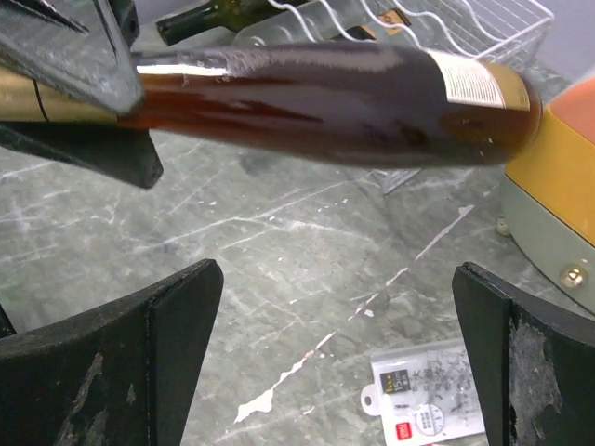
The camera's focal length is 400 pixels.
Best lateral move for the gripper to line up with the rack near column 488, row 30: right.
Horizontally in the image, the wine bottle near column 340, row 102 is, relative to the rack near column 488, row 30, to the left.
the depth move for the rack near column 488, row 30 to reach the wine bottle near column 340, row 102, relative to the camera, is closer
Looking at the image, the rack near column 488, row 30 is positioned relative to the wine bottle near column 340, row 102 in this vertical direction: up.
